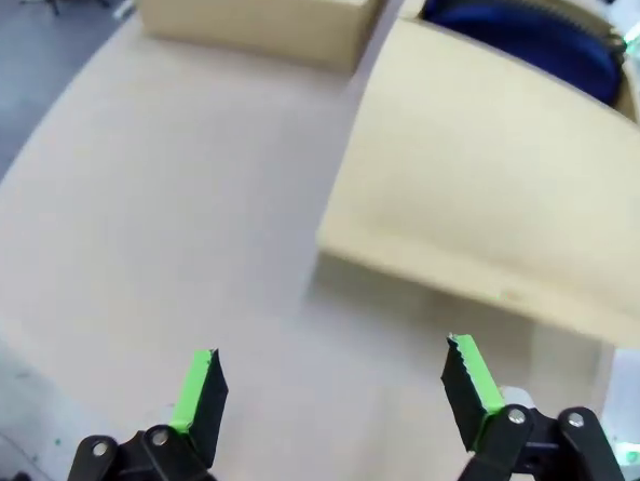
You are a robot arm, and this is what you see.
20 centimetres: is the surface at (402,395) farther than that from the camera? Return JSON. -> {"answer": true}
Camera-to-pencil case at (530,37) range in centimetres? Return JSON. -> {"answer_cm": 30.1}
Tell me how far into the scene the surface at (150,227) sits, measured from the camera. [centimetres] Return JSON. -> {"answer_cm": 29.7}
Given 10 centimetres, is the surface at (246,449) nearer the camera than that? Return JSON. -> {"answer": false}
Is it the surface at (121,216) or the surface at (80,403) that's closer to the camera? Return JSON. -> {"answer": "surface at (80,403)"}
how far away is the surface at (327,330) from the camera in this shot
[centimetres] Return JSON. -> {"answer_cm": 27.3}
